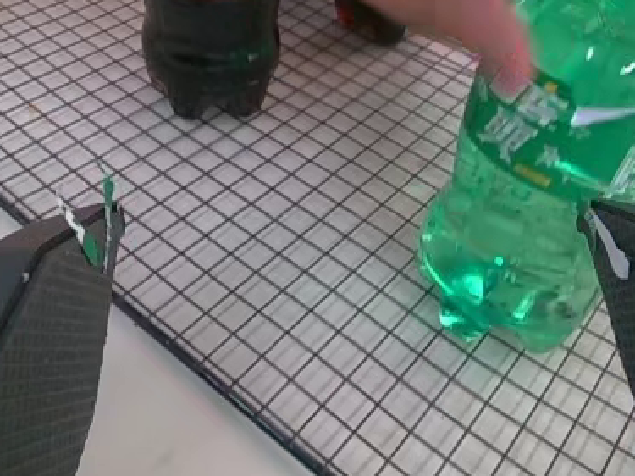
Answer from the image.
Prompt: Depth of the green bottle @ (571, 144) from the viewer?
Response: 0.171 m

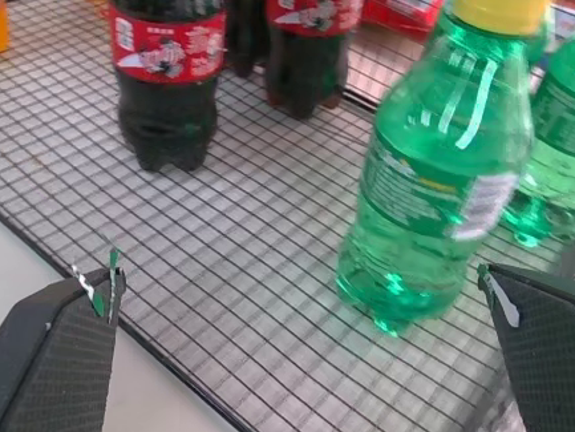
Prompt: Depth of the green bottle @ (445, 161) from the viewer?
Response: 0.192 m

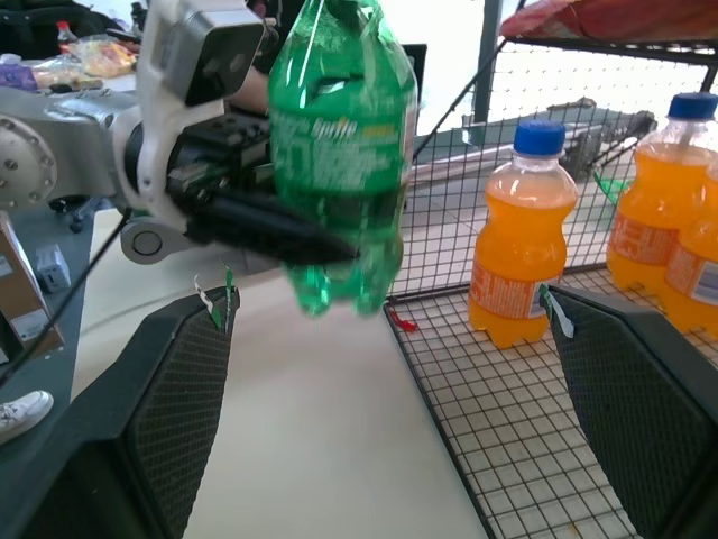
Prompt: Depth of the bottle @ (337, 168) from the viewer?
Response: 0.174 m

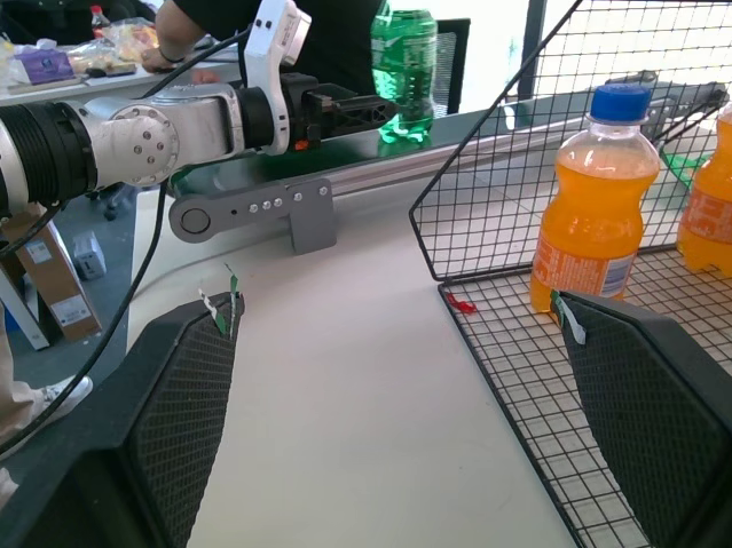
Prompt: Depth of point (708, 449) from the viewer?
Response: 0.058 m

